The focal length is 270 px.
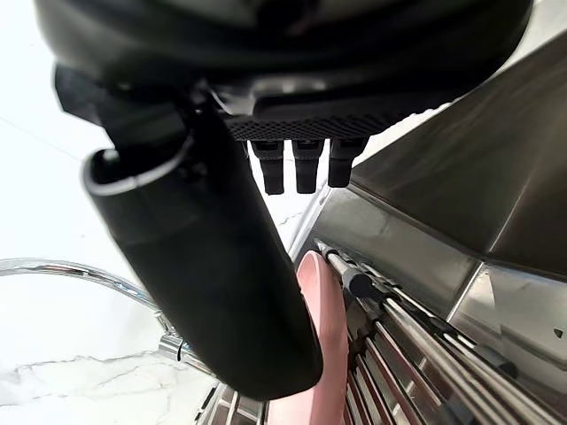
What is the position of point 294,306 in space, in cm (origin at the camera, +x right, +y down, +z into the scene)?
(0.2, 2.4, 7.1)

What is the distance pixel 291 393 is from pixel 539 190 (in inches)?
8.50

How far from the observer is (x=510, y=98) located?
145 millimetres

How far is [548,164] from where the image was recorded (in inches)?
6.58

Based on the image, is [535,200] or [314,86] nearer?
[314,86]

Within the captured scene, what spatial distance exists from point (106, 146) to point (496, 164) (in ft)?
1.74

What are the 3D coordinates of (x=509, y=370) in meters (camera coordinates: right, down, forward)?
(0.107, 0.074, 0.127)

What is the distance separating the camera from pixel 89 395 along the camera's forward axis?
47.7 cm

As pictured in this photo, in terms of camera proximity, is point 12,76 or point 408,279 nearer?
point 408,279

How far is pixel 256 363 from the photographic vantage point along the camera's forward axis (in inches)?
2.78

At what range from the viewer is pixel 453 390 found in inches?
4.35

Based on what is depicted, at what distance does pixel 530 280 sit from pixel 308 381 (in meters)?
0.27

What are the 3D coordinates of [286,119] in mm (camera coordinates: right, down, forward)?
(0, -22, 61)

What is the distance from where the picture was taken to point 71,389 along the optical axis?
1.566 ft

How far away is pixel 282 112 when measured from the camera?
0.188 ft

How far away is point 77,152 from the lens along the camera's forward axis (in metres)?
0.45

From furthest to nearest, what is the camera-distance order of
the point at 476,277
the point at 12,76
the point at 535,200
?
the point at 12,76
the point at 476,277
the point at 535,200

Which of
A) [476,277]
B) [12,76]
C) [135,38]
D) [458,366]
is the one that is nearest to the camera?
[135,38]

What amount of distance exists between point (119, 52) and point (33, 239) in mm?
594

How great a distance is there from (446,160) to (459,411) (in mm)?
156

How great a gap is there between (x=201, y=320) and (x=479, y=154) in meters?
0.20

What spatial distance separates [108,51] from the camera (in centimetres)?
4.0

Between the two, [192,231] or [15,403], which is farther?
[15,403]
